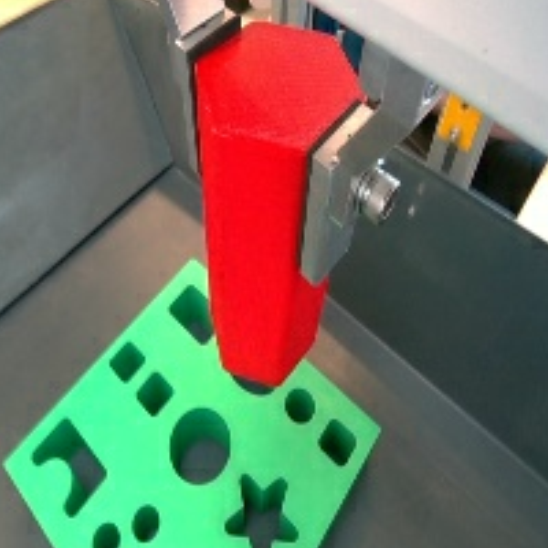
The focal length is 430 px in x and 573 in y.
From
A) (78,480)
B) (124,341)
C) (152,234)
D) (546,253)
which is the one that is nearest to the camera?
(546,253)

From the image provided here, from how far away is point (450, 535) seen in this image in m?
0.39

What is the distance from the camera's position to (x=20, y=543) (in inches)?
14.00

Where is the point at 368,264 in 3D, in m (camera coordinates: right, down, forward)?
(0.095, -0.007, 0.444)

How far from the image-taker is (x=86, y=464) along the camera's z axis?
0.39 m

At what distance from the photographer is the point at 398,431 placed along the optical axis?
43.1 centimetres

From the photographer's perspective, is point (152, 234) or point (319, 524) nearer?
point (319, 524)

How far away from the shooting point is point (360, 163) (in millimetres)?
111

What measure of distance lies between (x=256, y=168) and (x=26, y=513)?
38.5 cm

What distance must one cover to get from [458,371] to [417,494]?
0.323ft

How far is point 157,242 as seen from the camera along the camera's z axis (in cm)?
53.8

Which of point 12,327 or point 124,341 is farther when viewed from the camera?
point 12,327

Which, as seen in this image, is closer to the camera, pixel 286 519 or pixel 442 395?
pixel 286 519

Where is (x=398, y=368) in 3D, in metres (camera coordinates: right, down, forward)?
(0.132, 0.076, 0.466)

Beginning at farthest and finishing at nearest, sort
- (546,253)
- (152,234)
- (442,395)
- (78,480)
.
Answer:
(152,234)
(442,395)
(78,480)
(546,253)

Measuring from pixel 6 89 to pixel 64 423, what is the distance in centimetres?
31.8

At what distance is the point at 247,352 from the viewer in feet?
0.56

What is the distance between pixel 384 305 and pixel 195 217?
0.838 feet

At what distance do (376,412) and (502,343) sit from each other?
4.92 inches

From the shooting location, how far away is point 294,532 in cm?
33.9

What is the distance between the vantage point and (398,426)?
435 millimetres

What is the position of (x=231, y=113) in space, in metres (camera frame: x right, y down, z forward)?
(-0.011, -0.032, 0.113)

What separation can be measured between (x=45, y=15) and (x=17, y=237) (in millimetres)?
209
